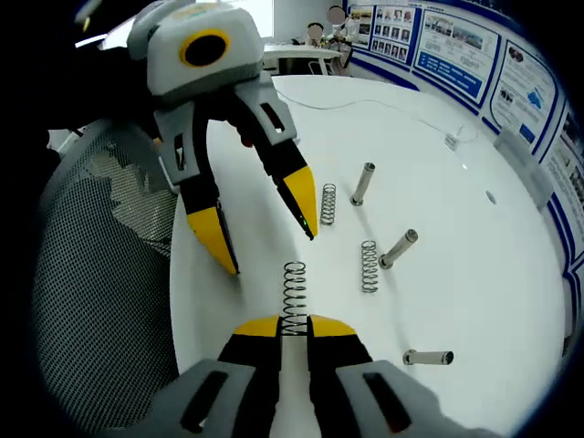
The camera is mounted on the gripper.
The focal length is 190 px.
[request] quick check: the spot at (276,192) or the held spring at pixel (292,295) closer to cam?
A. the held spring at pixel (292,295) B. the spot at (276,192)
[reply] A
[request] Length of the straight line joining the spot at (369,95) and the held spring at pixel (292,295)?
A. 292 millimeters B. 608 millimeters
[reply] B
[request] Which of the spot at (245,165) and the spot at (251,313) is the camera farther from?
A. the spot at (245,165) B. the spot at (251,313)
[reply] A
